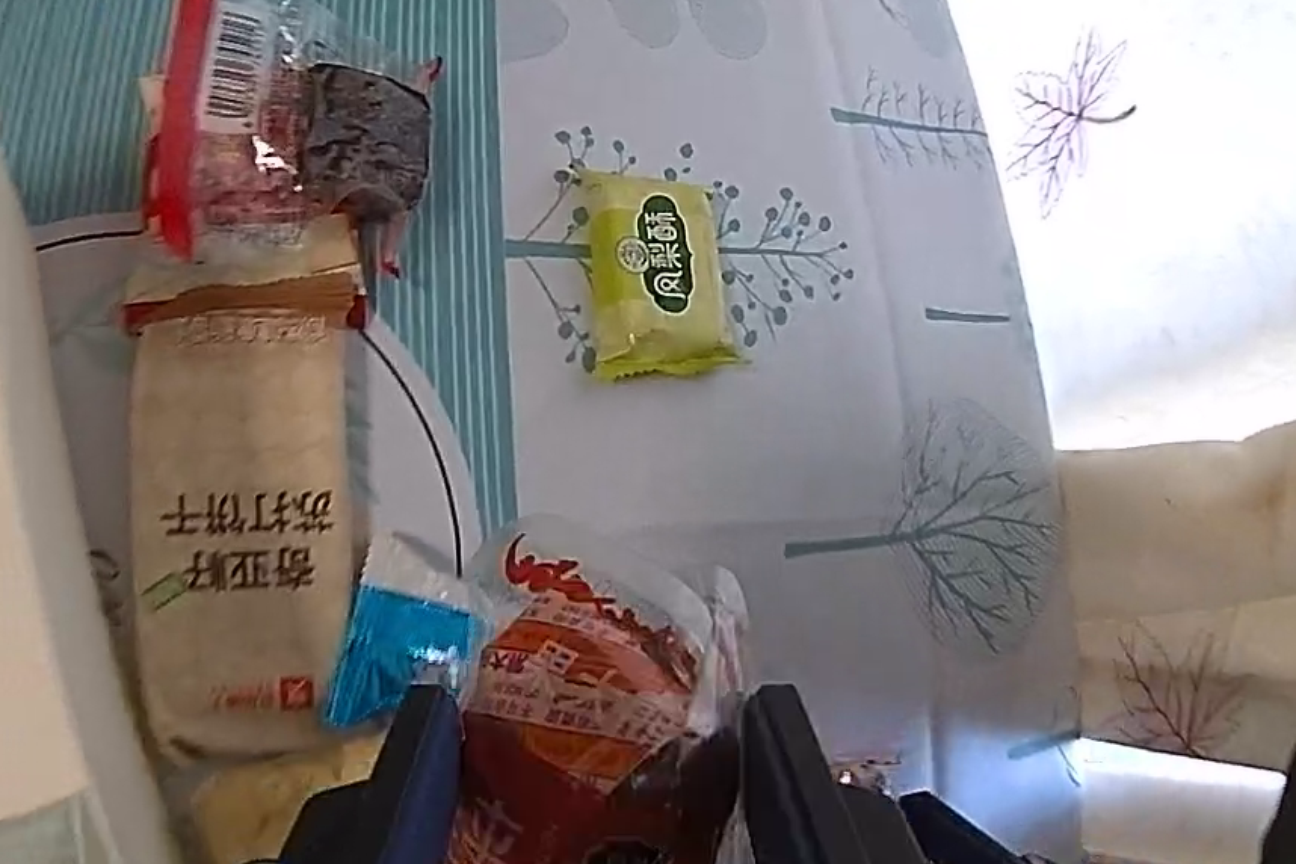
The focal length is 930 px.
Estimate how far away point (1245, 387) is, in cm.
25.9
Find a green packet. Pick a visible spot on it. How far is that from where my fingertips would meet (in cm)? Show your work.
Where the fingertips would meet: pixel (585, 724), depth ≈ 13.1 cm
Green packet: pixel (647, 230), depth ≈ 28.1 cm
Forward = object depth − fingertip depth = 28.1 − 13.1 = 15.0 cm
Right of the fingertips ≈ 1.9 cm
Down from the fingertips ≈ -11.3 cm
Straight-line distance = √(forward² + right² + down²) = √(15.0² + 1.9² + (-11.3)²) = 18.9 cm
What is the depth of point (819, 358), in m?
0.32
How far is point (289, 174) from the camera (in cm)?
23.9
